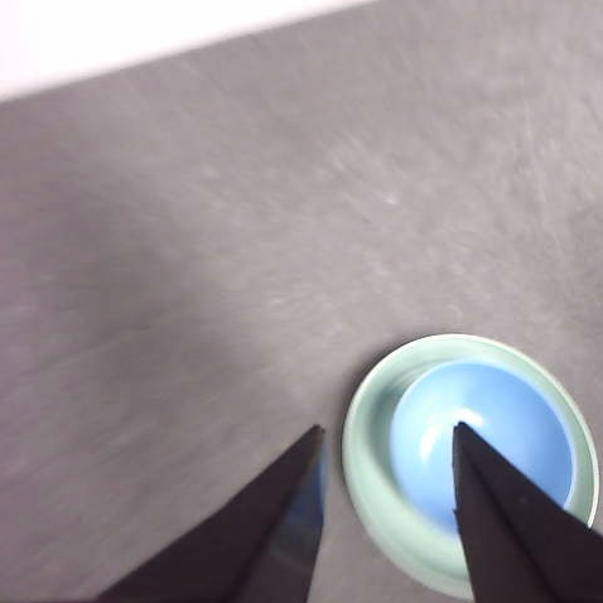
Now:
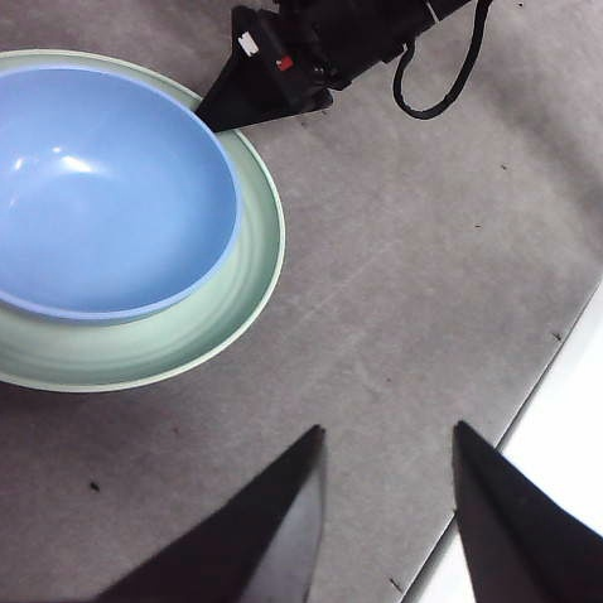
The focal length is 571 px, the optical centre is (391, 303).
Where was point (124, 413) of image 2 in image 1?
out of view
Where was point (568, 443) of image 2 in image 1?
out of view
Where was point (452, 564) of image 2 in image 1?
out of view
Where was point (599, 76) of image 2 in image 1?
out of view
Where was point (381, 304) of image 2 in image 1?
out of view
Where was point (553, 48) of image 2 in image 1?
out of view
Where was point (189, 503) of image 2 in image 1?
out of view
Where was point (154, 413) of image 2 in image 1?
out of view
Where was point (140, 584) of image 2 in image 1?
on the gripper
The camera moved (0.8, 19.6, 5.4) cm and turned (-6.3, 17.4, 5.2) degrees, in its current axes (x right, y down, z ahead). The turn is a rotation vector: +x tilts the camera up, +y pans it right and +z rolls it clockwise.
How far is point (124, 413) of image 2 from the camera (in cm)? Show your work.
Match in image 1: out of view, so can't triangulate
Depth ≈ 28.7 cm
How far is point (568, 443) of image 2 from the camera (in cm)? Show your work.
Match in image 1: out of view, so can't triangulate
Depth ≈ 39.6 cm
